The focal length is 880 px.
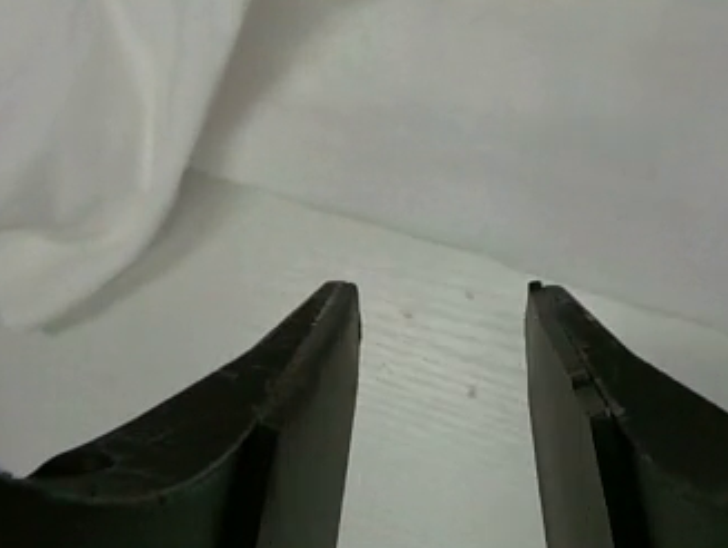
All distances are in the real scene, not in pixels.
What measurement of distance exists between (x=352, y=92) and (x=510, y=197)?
0.153ft

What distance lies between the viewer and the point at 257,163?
23.0 centimetres

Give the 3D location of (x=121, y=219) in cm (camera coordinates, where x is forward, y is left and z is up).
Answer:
(25.3, 6.8, 1.6)

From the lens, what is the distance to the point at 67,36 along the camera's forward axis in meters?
0.246

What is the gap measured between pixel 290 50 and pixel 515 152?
0.063 m

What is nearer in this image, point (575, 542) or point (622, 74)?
point (575, 542)

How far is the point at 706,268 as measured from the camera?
189 mm

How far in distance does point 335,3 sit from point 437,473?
4.78 inches

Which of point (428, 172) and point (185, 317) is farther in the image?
point (185, 317)

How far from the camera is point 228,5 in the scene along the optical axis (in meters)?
0.217

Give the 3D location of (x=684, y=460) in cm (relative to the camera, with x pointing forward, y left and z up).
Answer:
(7.3, -2.7, -1.6)

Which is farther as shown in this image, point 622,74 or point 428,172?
point 428,172

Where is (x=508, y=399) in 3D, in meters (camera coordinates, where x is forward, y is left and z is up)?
(0.218, -0.036, -0.031)

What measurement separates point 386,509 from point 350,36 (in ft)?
0.405

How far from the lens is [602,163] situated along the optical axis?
0.193 metres

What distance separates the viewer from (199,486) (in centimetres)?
6.8

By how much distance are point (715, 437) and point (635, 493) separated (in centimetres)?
1.8

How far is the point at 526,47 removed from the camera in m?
0.193

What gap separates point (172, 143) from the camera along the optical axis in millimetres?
238

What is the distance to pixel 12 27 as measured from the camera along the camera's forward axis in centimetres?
25.4

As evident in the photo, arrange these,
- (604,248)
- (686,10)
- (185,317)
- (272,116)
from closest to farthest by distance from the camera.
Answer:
(686,10)
(604,248)
(272,116)
(185,317)

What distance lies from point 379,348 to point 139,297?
0.075 metres

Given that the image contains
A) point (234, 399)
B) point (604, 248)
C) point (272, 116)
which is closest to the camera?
point (234, 399)
